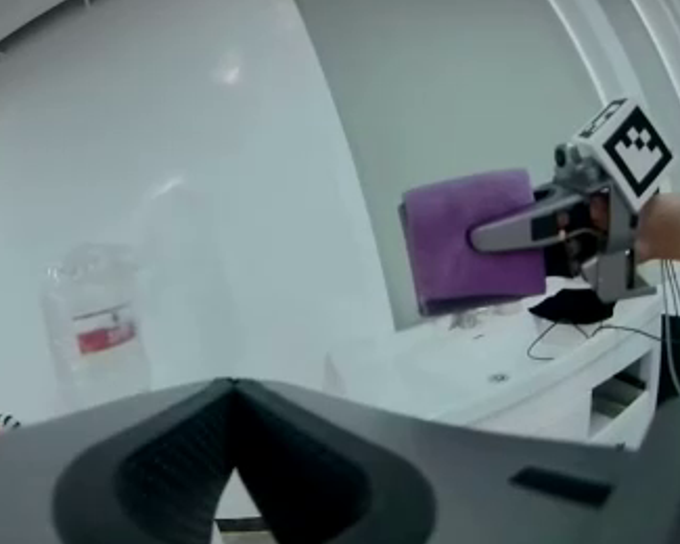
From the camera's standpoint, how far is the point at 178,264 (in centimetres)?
109.9

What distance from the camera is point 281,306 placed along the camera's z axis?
45.92 inches

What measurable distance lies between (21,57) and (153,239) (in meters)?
1.403

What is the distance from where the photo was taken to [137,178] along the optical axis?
1.046 m

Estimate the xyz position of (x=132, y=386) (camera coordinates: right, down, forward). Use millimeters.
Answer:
(-531, 331, 712)

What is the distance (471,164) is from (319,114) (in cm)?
74.6

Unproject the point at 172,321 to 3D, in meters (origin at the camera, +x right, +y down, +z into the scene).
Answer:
(-0.638, 0.211, 1.113)

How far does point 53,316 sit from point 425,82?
1.709m

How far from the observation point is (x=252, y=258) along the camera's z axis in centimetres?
113.7

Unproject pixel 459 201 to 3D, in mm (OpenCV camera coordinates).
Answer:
(117, -64, 308)

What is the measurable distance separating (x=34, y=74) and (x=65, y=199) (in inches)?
31.16

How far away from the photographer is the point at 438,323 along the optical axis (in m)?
1.270

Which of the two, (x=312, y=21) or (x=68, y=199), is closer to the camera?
(x=68, y=199)

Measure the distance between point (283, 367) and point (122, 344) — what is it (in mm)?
627

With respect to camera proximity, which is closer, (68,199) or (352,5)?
(68,199)

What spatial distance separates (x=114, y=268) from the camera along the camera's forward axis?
0.678m

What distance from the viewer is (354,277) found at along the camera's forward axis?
119.7 cm

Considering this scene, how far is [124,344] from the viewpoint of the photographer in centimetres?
69.3

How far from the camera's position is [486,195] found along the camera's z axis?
0.977ft

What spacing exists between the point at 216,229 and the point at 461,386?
979 millimetres

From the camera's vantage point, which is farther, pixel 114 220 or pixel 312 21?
pixel 312 21
